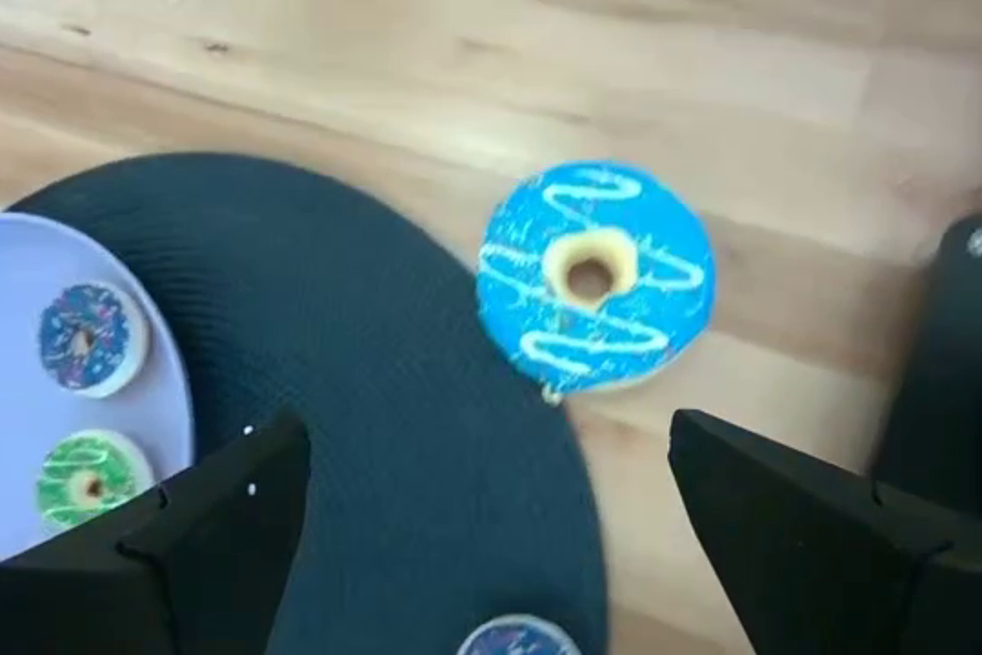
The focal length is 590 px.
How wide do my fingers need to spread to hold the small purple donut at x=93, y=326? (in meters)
About 0.048 m, judging by the image.

